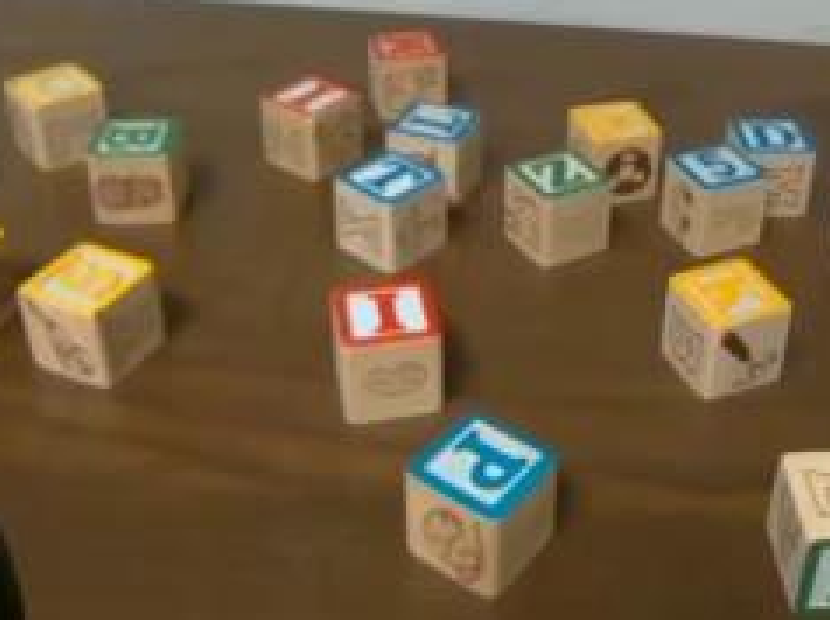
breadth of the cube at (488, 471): 4.1 centimeters
